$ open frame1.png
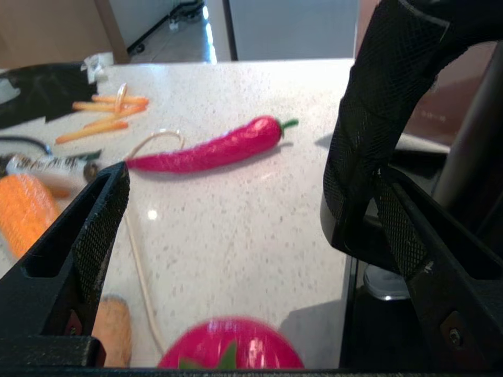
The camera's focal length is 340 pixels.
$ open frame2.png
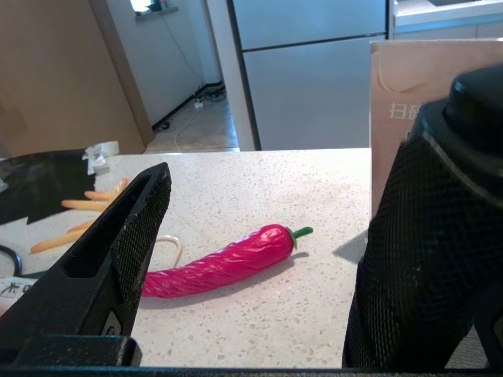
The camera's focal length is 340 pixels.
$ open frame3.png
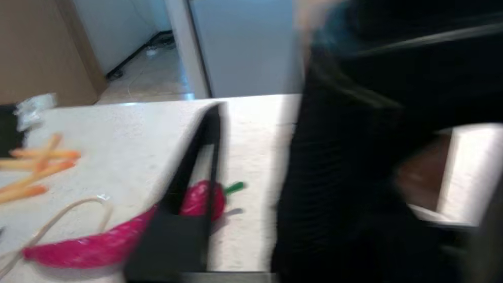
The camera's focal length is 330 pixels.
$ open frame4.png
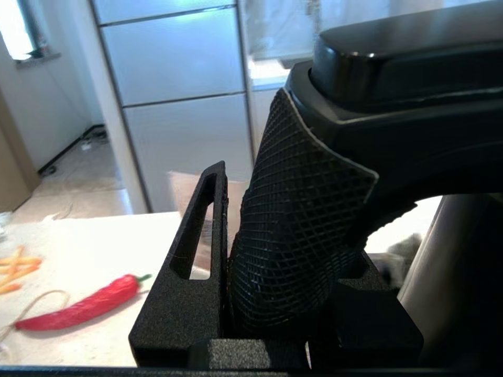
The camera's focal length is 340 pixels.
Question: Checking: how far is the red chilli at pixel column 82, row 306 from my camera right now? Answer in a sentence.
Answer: Measured from the camera, the red chilli at pixel column 82, row 306 is 416 mm away.

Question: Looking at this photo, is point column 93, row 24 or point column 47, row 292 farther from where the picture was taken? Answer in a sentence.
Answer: Between point column 93, row 24 and point column 47, row 292, the object deeper in the scene is point column 93, row 24.

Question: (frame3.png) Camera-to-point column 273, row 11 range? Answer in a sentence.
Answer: From the lens, point column 273, row 11 is about 1502 mm away.

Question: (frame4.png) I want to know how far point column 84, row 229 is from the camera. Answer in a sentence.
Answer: The distance between the lens and point column 84, row 229 is 615 mm.

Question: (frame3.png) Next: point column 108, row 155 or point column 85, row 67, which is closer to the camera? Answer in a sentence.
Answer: Of point column 85, row 67 and point column 108, row 155, the one nearer the lens is point column 108, row 155.

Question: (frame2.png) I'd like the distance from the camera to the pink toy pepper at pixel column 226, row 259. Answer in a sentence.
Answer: The pink toy pepper at pixel column 226, row 259 lies at roughly 268 mm from the camera.

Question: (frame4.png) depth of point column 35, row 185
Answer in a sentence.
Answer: The depth at point column 35, row 185 is 2728 mm.

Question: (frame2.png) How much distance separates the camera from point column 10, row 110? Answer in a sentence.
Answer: The depth at point column 10, row 110 is 1839 mm.

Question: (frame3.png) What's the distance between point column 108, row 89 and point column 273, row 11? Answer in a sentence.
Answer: A string stretched from point column 108, row 89 to point column 273, row 11 would measure 1856 mm.

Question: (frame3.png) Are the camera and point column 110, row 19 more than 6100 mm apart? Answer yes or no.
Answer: No.

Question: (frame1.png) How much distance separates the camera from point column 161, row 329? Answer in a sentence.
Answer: Looking through the camera, point column 161, row 329 is about 222 mm away.

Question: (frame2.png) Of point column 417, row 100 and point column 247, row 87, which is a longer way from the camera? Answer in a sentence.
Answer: Measured from the camera, the farther of point column 417, row 100 and point column 247, row 87 is point column 247, row 87.

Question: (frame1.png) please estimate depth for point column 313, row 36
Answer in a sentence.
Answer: Measured from the camera, point column 313, row 36 is 1620 mm away.

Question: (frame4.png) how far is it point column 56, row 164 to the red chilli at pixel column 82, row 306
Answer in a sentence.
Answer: A straight line from point column 56, row 164 to the red chilli at pixel column 82, row 306 would be 3220 mm long.

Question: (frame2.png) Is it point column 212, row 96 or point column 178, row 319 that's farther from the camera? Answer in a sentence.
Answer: Between point column 212, row 96 and point column 178, row 319, the one lying at greater depth is point column 212, row 96.

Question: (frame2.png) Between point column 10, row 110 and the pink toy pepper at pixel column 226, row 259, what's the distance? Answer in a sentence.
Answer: distance from point column 10, row 110 to the pink toy pepper at pixel column 226, row 259 is roughly 2057 mm

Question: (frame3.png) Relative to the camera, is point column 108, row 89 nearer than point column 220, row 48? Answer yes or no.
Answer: No.

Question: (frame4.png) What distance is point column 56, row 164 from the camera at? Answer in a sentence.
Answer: From where the picture was taken, point column 56, row 164 is about 3141 mm away.

